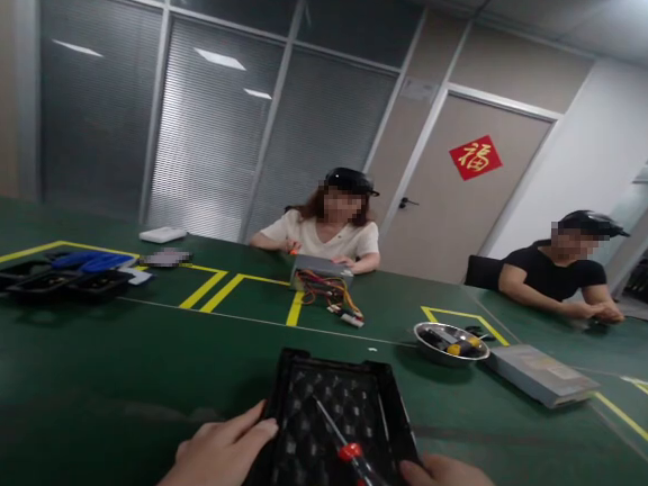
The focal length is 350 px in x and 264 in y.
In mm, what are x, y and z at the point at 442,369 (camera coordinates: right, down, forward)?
(233, 333, 638)

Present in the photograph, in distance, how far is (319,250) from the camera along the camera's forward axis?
4.855 feet

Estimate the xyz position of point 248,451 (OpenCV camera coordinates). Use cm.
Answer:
(-6.8, 25.1, 29.8)

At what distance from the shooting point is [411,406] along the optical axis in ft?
1.663

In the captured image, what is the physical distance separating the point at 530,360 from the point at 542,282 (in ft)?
3.813

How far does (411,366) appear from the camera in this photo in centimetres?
63.4

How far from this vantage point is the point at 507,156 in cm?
307.8

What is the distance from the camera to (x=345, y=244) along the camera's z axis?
4.714ft

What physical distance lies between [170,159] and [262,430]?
423.7 centimetres

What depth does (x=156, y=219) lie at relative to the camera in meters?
3.938

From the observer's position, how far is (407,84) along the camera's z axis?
286.9 cm

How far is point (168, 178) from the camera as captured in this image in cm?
416.3

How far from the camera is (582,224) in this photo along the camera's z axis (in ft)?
4.450

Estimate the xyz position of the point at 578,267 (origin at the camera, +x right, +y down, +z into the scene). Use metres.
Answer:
(1.175, 0.154, 1.509)
